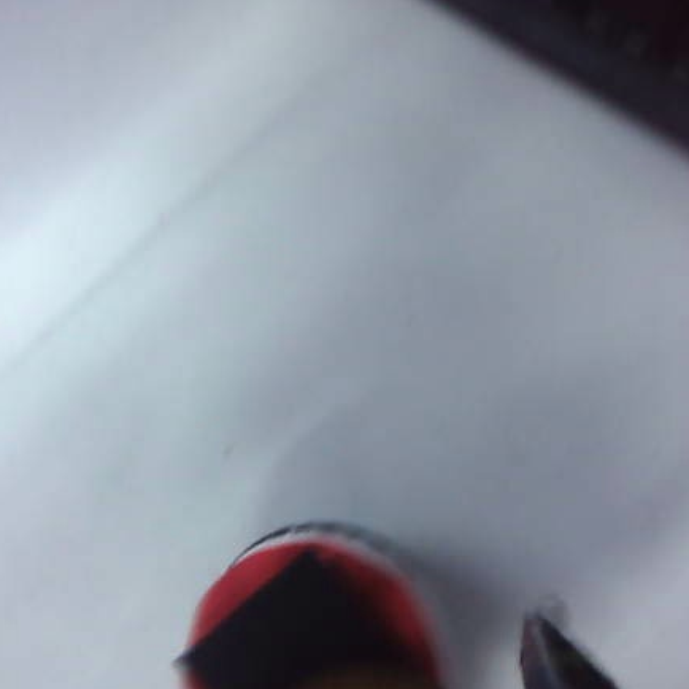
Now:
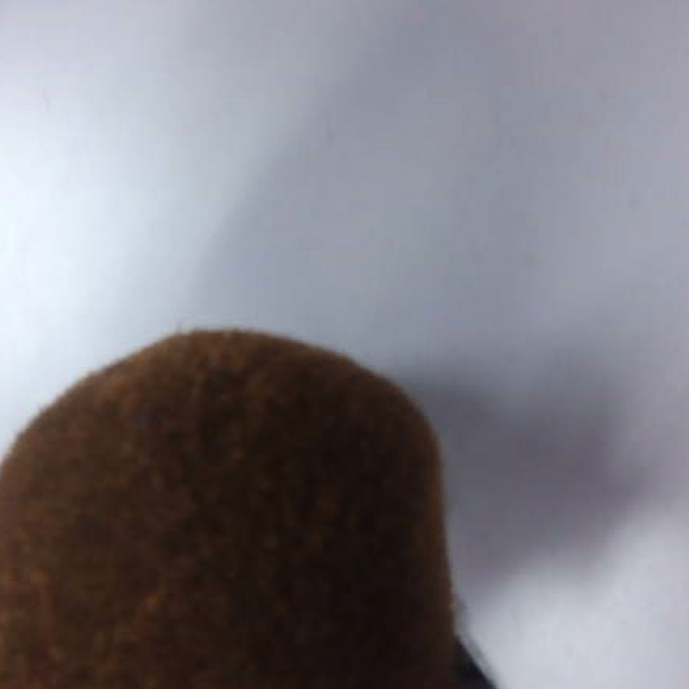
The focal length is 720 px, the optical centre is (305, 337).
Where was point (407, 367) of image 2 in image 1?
[418, 536]
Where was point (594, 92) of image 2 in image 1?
[627, 347]
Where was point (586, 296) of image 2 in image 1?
[587, 514]
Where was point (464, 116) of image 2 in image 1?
[516, 334]
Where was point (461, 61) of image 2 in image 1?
[523, 288]
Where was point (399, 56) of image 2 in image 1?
[472, 268]
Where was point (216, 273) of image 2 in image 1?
[264, 406]
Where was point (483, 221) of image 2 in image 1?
[513, 426]
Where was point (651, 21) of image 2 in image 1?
[684, 303]
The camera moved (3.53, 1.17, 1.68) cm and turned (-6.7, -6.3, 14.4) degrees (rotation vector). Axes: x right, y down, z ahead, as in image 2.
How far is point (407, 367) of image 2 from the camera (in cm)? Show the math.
Same point in image 1: (418, 536)
Lens distortion: small
Corrected for the turn = (418, 536) rotated by (6.7, 6.3, -14.4) degrees = (533, 409)
Disparity in x = 533 - 407 = 126 px
Pixels from centre = 533 - 305 = 228 px
Depth = (focal length * move right - pixels from centre * move ahead) / disparity = (720 * 3.53 - 228 * 1.68) / 126 = (2541.6 - 383.04) / 126 = 2158.56 / 126 = 17.1 cm
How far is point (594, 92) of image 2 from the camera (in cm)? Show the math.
Same point in image 1: (627, 347)
Lens distortion: small
Corrected for the turn = (627, 347) rotated by (6.7, 6.3, -14.4) degrees = (712, 165)
Disparity in x = 712 - 594 = 118 px
Pixels from centre = 712 - 305 = 407 px
Depth = (focal length * move right - pixels from centre * move ahead) / disparity = (720 * 3.53 - 407 * 1.68) / 118 = (2541.6 - 683.76) / 118 = 1857.84 / 118 = 15.7 cm
